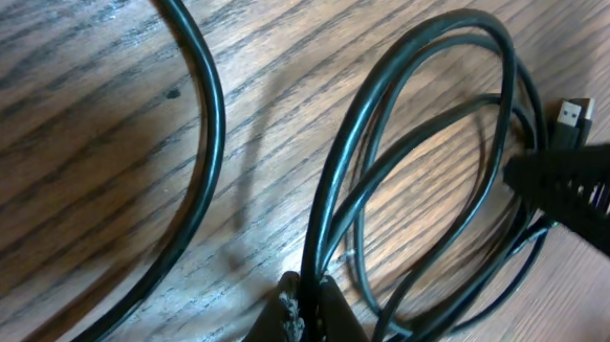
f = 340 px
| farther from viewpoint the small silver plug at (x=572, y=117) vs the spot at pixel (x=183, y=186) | The small silver plug at (x=572, y=117) |
